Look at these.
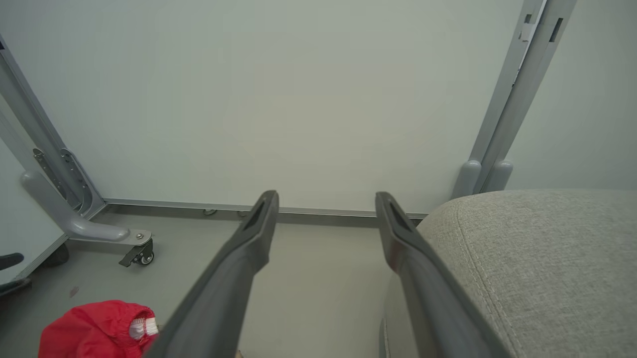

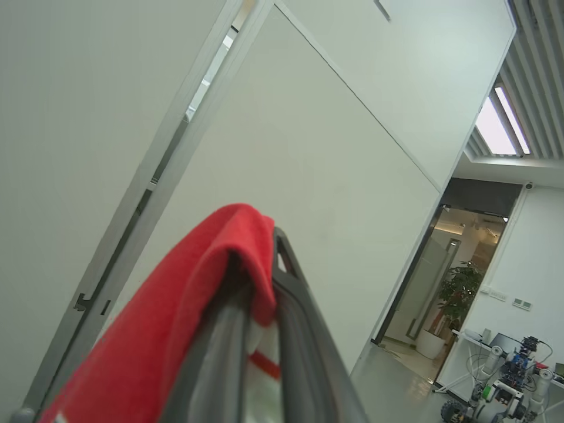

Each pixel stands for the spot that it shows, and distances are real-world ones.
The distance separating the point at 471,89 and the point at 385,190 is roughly 56.5 centimetres.
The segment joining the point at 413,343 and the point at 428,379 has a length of 50.2 centimetres.
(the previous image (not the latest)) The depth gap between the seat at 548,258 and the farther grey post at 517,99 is 25.3 centimetres.
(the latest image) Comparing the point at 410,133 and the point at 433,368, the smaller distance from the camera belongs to the point at 410,133.
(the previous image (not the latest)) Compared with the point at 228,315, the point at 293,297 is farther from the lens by 45.1 centimetres.
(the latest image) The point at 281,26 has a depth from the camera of 64.8 centimetres.
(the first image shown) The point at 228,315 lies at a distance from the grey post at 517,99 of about 56.9 centimetres.
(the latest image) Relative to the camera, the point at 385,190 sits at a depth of 99.6 centimetres.
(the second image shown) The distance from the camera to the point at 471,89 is 114.9 centimetres.
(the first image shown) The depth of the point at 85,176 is 62.8 centimetres.
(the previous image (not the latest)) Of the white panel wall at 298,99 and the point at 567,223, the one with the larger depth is the white panel wall at 298,99.
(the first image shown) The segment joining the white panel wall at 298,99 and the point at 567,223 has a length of 41.6 centimetres.
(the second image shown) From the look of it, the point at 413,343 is 391.9 centimetres from the camera.
